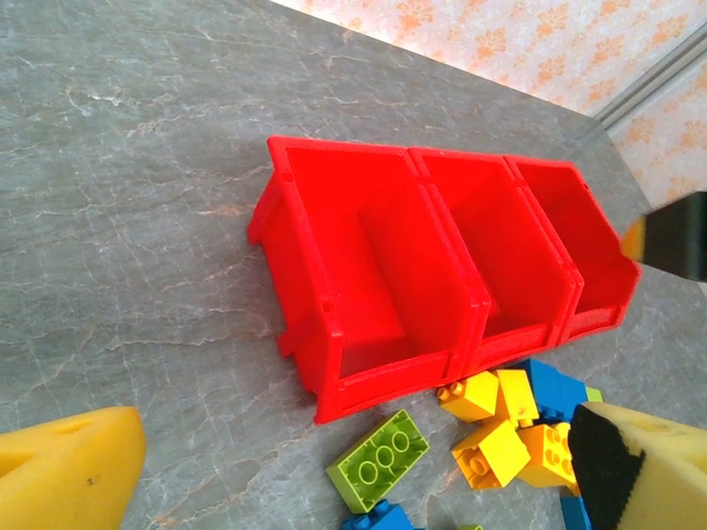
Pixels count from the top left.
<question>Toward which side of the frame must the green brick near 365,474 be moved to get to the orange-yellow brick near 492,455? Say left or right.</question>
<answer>Right.</answer>
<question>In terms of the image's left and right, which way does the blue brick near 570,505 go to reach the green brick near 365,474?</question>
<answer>Left.</answer>
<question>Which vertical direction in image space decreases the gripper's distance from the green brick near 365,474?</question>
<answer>Down.</answer>
